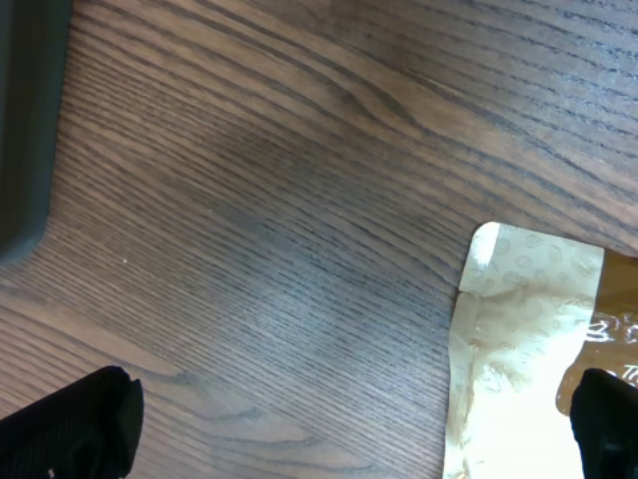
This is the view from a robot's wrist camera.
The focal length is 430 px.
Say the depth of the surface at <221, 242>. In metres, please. 0.186m
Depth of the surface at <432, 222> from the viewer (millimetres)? 160mm
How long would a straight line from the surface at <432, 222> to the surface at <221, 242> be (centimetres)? 8.8cm
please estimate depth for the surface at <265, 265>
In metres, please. 0.184m
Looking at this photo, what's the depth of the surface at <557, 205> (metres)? 0.147m
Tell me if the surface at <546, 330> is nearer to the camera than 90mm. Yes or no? no
